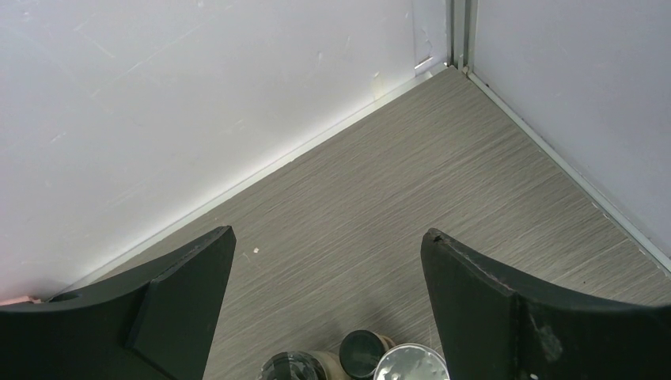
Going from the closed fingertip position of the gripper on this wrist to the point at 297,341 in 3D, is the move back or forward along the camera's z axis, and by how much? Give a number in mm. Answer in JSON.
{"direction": "forward", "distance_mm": 274}

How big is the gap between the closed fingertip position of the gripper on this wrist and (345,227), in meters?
0.318

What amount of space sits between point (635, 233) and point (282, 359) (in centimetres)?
39.1

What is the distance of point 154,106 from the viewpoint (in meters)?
0.404

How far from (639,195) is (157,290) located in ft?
1.515

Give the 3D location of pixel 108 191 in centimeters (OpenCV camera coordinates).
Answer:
(-31.1, -0.3, 47.5)

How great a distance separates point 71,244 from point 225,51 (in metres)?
0.391

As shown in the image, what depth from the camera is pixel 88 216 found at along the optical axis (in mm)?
493

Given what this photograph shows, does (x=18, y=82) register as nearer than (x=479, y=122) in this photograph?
Yes

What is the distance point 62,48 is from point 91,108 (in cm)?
7.0

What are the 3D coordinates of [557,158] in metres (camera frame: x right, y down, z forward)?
(0.280, -0.044, 0.420)

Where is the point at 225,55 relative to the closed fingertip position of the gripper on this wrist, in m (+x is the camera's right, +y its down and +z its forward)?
(-0.118, -0.177, 0.243)

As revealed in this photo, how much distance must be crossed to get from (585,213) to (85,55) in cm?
55.4

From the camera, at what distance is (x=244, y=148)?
0.516 metres

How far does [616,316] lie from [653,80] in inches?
13.85

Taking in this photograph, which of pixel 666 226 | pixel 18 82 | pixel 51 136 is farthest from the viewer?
pixel 51 136

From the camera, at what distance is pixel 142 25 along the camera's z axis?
0.333m

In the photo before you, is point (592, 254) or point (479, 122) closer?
point (592, 254)

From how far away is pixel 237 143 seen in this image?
503mm

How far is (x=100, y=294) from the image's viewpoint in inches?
2.94

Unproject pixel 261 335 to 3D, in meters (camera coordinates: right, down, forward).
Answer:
(-0.090, 0.182, 0.440)

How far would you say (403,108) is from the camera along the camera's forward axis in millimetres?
516

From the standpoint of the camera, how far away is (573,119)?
0.396 meters

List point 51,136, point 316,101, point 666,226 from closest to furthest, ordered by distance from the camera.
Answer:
1. point 666,226
2. point 51,136
3. point 316,101

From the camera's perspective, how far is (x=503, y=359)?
3.10 inches

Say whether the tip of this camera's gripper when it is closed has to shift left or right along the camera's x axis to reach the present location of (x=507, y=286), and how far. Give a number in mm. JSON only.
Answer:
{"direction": "right", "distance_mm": 45}
